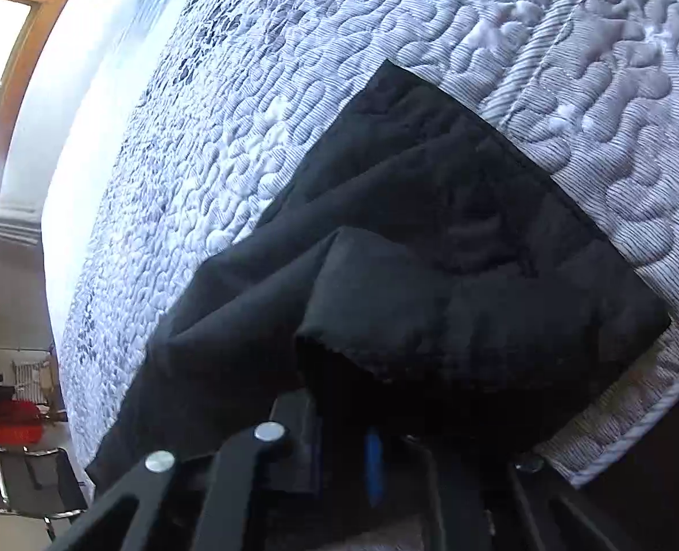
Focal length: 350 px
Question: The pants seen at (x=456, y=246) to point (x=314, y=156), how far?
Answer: Approximately 0.096 meters

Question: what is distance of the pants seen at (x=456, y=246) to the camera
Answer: Approximately 0.137 meters

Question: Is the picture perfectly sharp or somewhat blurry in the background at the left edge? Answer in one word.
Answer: Blurry

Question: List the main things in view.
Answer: Black cloth, quilted bedding, gripper, chair

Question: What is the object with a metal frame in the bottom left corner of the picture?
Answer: It is a dark chair with a metal frame.

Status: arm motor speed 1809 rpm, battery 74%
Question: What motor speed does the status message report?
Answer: The reported arm motor speed is 1809 rpm.

